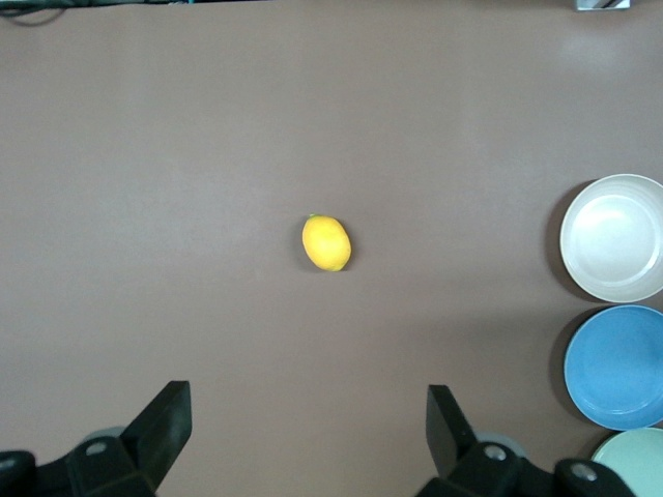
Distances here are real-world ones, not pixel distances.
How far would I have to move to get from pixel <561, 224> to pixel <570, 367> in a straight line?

around 0.221 m

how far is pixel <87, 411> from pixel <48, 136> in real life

around 0.433 m

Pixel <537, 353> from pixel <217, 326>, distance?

around 0.502 m

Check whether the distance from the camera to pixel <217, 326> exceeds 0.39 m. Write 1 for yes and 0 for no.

1

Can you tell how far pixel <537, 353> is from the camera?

around 0.625 m

